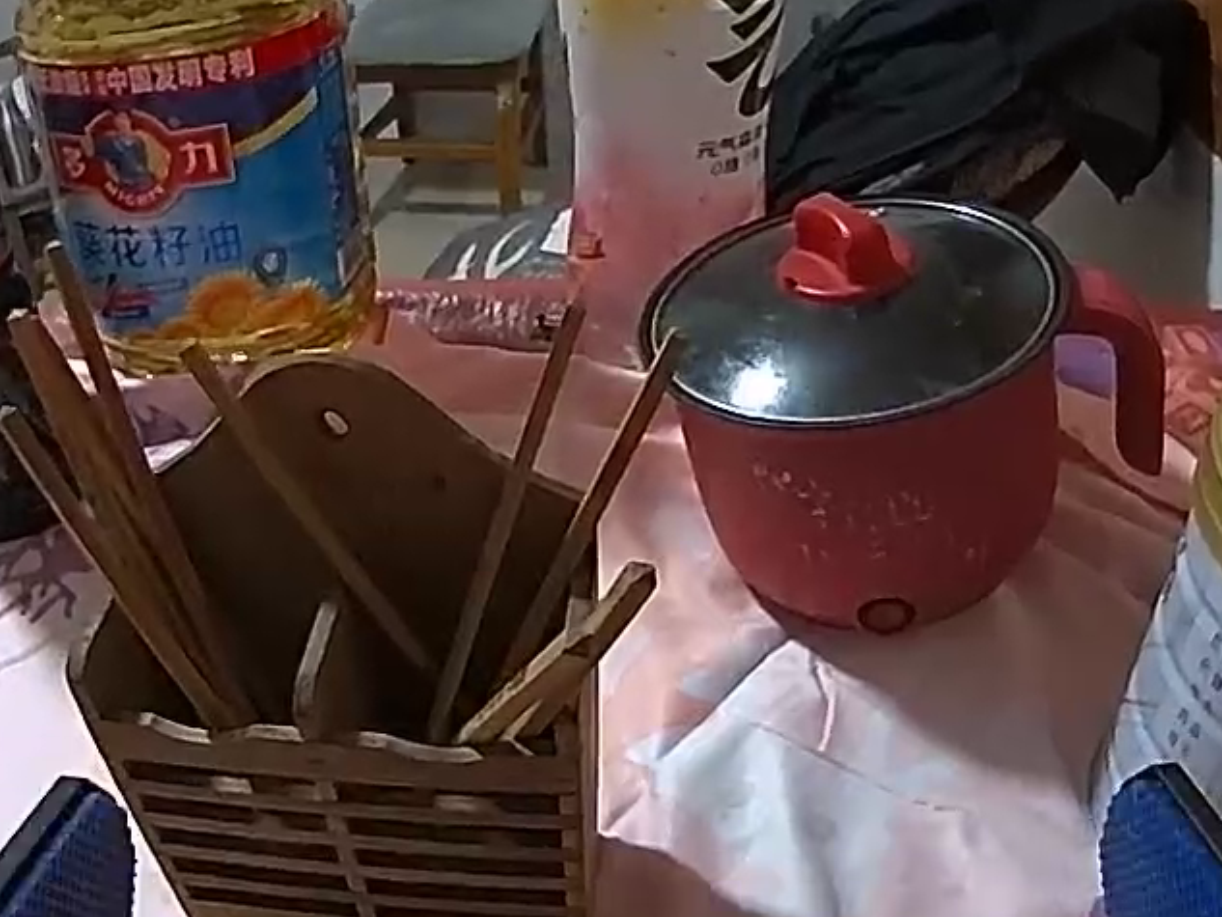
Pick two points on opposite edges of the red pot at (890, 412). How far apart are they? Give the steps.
True size ≈ 17.3 cm
Opposite edges: (814, 197), (971, 605)
Size in the image = √((971 - 814)² + (605 - 197)²) = 437 px
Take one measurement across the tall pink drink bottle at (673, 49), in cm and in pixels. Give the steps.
True size ≈ 9.4 cm
Opposite edges: (567, 47), (777, 51)
Size in the image = √((777 - 567)² + (51 - 47)²) = 210 px
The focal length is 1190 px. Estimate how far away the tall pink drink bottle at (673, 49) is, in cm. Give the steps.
Depth = focal length × true size / size in the image = 1190 × 9.4 / 210 = 53.3 cm
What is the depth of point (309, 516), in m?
0.316
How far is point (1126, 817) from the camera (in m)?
0.104
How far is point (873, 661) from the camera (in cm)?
47.6
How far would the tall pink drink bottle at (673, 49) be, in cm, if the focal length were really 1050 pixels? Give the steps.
Depth = focal length × true size / size in the image = 1050 × 9.4 / 210 = 47.0 cm
